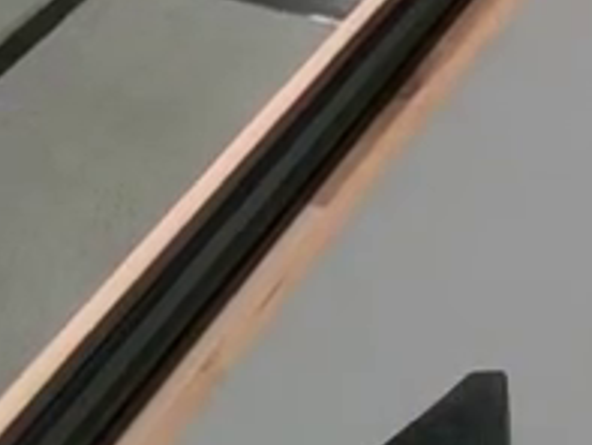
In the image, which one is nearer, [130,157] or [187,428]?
[187,428]

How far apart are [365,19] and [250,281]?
0.438 ft

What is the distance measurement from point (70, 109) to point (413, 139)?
1.59 meters

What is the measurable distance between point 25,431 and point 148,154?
1472 mm

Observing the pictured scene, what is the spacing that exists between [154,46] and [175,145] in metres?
0.30

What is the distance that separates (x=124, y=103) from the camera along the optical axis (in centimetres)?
188.6

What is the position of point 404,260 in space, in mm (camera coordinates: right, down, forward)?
(39, 13, 343)

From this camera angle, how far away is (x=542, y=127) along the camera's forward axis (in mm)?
372

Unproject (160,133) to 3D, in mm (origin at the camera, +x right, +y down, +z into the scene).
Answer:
(-220, -153, 1804)

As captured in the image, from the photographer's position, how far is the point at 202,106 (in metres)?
1.83

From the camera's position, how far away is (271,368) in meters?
0.33

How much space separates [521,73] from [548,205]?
0.247 ft

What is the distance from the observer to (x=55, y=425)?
320 millimetres

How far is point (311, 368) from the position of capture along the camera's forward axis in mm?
322

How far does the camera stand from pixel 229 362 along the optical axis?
0.33 metres

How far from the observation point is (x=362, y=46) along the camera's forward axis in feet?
1.34

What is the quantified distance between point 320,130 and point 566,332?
0.13 metres

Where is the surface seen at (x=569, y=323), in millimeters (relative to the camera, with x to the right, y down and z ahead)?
(89, 33, 309)

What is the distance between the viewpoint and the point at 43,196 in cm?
176.2
